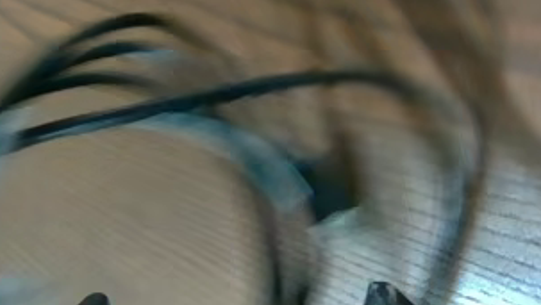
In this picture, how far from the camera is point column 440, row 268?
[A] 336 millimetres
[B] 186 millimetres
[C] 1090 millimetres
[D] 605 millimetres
B

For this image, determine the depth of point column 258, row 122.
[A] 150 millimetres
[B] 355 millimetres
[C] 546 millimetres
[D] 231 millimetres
D

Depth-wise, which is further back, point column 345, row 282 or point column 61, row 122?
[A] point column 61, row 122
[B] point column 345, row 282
A

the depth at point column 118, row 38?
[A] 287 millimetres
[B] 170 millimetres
A

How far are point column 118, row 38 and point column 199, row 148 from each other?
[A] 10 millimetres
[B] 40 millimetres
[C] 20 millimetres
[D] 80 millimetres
D

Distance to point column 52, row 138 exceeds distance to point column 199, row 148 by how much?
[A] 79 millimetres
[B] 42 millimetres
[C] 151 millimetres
A

